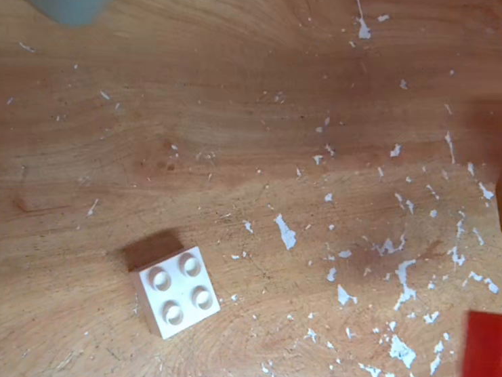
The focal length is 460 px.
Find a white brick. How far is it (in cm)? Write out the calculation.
Location: (178, 289)
Endpoints: (146, 308), (210, 278)
Size in the image = sqrt((210 - 146)**2 + (308 - 278)**2) = 71 px
Actual size ~ 3.4 cm
Depth = focal length * actual size / size in the image = 460 * 3.4 / 71 = 22.0 cm
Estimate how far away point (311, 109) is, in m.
0.278
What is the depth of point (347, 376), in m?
0.276
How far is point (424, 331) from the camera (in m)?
0.303
